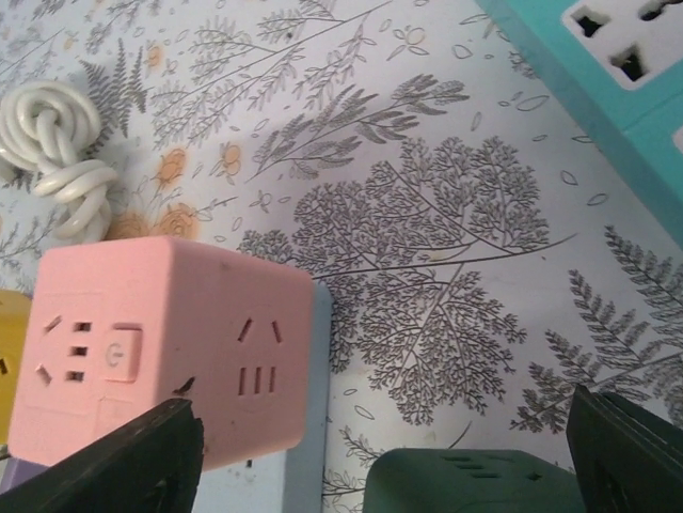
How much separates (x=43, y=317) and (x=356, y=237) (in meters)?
0.108

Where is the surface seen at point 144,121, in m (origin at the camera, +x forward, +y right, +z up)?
(0.284, -0.116, 0.080)

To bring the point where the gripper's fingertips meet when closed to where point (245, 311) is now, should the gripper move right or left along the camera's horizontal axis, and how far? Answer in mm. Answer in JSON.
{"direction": "left", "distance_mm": 38}

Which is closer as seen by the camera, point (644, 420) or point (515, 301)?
point (644, 420)

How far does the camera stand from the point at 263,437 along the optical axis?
0.446 feet

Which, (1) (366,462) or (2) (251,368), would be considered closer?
(2) (251,368)

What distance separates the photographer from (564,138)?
15.2cm

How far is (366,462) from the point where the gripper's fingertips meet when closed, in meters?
0.085

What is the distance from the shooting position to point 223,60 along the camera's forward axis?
10.10 inches

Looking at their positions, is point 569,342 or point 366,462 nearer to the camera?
point 569,342

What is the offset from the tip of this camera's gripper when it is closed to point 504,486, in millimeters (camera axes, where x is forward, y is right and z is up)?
(7, 26, -18)

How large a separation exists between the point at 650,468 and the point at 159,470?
0.270ft

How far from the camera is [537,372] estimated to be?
14.3cm

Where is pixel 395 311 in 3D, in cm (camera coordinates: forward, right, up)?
(17.4, 2.1, -2.1)

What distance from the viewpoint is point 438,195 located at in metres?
0.173

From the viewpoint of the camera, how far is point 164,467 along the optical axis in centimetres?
8.5

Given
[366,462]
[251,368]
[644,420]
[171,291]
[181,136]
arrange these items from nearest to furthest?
[644,420]
[171,291]
[251,368]
[366,462]
[181,136]

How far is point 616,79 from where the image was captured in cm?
11.8

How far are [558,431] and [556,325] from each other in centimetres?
3.3

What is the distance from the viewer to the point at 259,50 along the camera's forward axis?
24.3cm

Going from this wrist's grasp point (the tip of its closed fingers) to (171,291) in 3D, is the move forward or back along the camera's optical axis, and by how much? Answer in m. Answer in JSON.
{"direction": "forward", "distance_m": 0.018}

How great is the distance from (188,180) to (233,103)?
0.154ft

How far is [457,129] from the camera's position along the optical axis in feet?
0.571

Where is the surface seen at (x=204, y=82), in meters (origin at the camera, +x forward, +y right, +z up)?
(0.262, -0.075, 0.096)

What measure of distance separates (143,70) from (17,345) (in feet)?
0.579

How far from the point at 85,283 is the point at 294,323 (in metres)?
0.059

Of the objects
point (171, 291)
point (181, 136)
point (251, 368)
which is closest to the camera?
point (171, 291)
